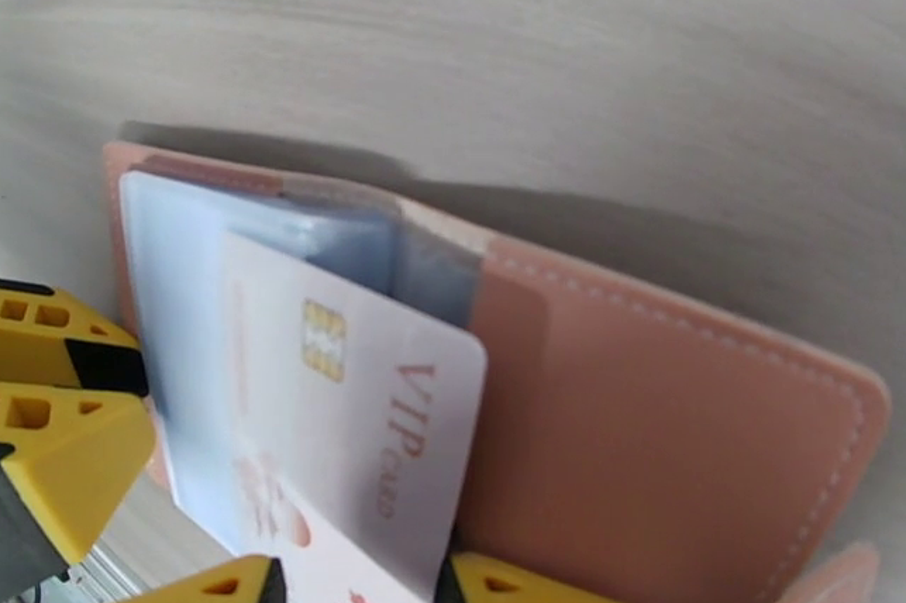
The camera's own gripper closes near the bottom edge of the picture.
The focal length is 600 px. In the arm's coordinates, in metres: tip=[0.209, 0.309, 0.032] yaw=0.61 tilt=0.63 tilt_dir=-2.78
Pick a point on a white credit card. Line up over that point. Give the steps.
White credit card: at (374, 445)
Going straight down, the gripper lands at: (395, 573)
Gap right in the picture ≈ -0.004 m
Gap up in the picture ≈ 0.025 m
Picture right, in the arm's axes = (cos(yaw), sin(yaw)) = (cos(0.61), sin(0.61)) = (0.820, 0.573)
Picture up, in the arm's axes = (-sin(yaw), cos(yaw)) = (-0.573, 0.820)
Move = gap right · picture right + gap up · picture up = -0.004 · (0.820, 0.573) + 0.025 · (-0.573, 0.820) = (-0.018, 0.018) m
Target = tip + move = (0.209, 0.309) + (-0.018, 0.018) = (0.191, 0.327) m
Distance to move = √((-0.018)² + 0.018²) = 0.025 m
Lined up before the move (within 0.02 m)? 0.025 ≥ 0.02, so no
